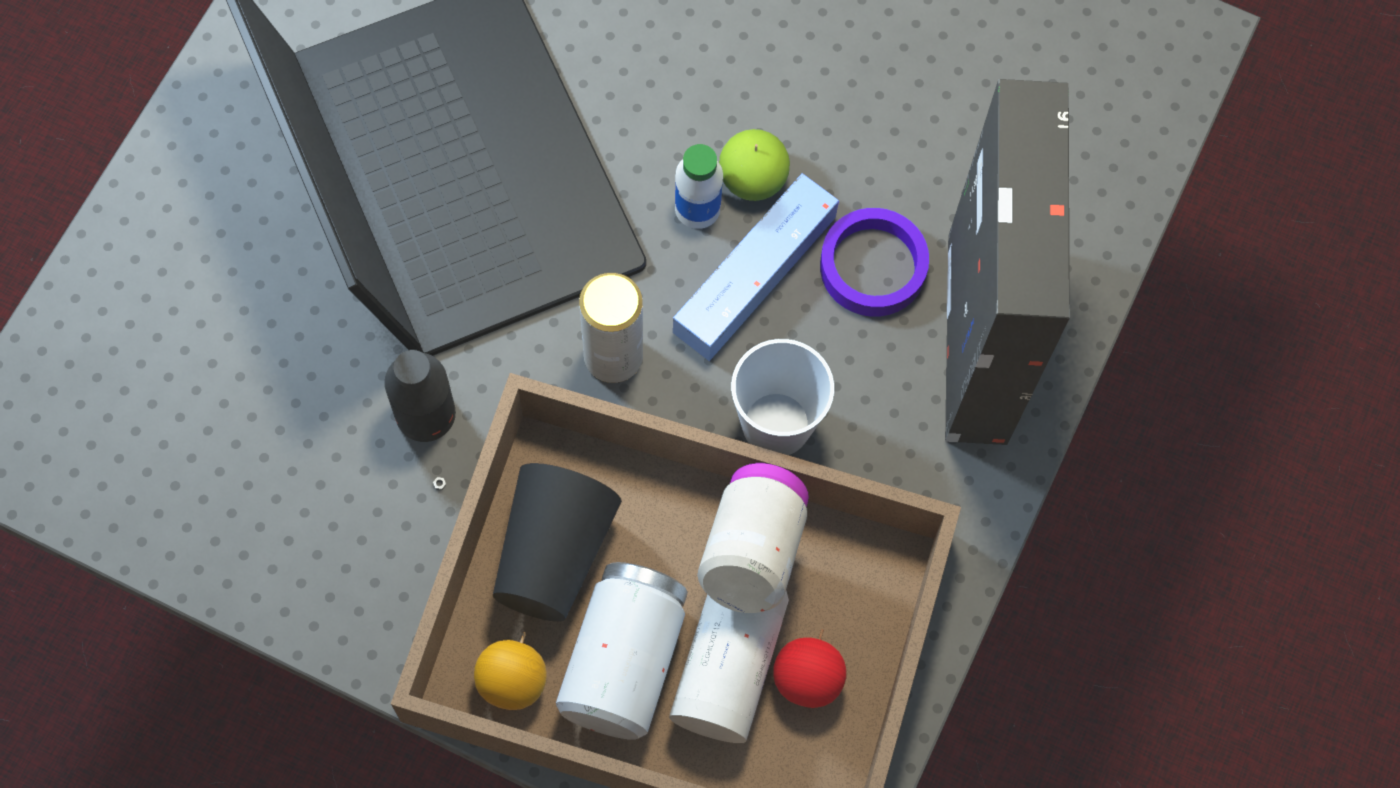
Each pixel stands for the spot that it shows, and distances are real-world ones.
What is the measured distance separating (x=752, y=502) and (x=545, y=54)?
0.519 metres

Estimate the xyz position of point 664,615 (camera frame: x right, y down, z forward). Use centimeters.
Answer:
(-2.9, 18.3, 178.4)

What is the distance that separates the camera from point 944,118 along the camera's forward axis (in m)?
2.025

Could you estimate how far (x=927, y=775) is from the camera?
259.9 centimetres

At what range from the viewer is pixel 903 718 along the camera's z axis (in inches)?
72.16

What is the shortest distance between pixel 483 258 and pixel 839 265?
0.323 meters

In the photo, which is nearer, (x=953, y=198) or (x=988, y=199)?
(x=988, y=199)

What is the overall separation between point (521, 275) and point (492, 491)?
0.680 ft

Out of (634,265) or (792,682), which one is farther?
(634,265)

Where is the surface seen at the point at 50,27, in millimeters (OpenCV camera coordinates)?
(-875, -494, 2913)

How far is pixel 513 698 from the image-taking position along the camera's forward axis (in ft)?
5.840

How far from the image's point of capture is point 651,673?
5.812 feet

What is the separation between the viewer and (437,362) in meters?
1.839

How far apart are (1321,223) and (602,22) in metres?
1.224

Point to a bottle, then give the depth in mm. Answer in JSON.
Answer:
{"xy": [698, 187], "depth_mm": 1907}

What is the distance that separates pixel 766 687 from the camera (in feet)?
6.024

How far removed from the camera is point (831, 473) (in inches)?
71.89

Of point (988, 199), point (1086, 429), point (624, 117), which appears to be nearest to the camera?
point (988, 199)
